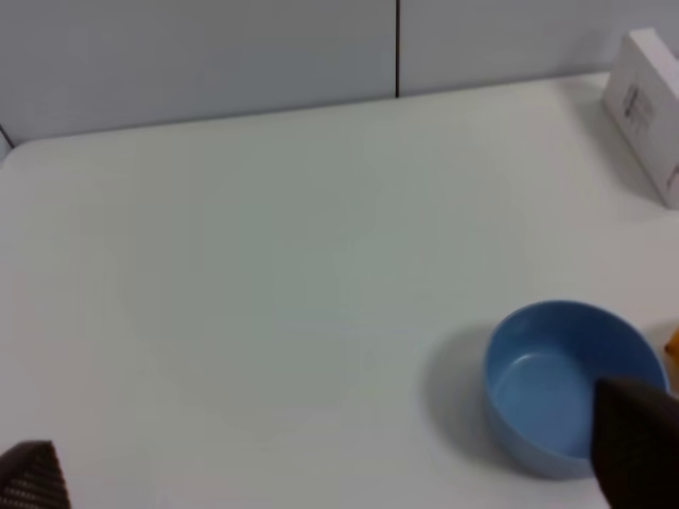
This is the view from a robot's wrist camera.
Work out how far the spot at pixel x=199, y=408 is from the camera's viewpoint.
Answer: ~450 mm
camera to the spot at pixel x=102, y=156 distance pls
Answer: ~613 mm
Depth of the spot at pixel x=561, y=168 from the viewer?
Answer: ~585 mm
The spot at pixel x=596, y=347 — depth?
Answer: ~443 mm
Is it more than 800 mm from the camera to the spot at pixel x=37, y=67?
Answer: no
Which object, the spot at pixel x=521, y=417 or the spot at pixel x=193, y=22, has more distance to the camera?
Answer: the spot at pixel x=193, y=22
